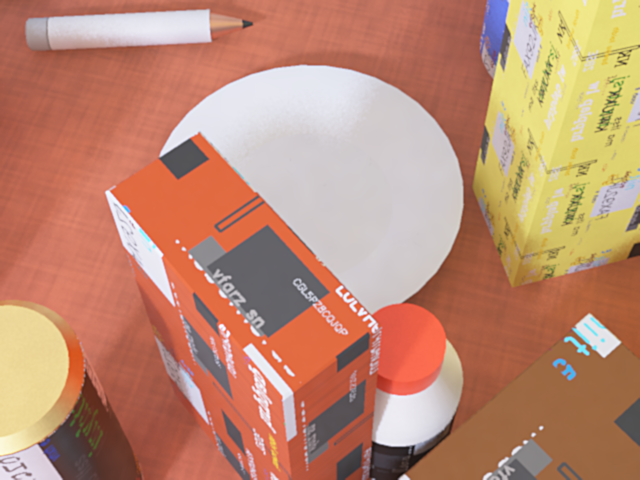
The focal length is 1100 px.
**What is the distance between the point at <110, 478> and the marker near <129, 29>, measured point to point? Write numbers in words.**
Twenty-six centimetres.

**Quick check: how far is the point at <179, 242> from the bottle near <412, 390>? Write numbers in words.**
Eleven centimetres.

**In this image, is the point at <221, 354> over 20 centimetres away from the camera?**
Yes.

**What's the camera depth reading for the bottle near <412, 390>? Write numbers in words.**
Thirty-eight centimetres.

**Which is nearer to us in this shot, the box near <249, 320> or the point at <537, 177>?**
The box near <249, 320>.

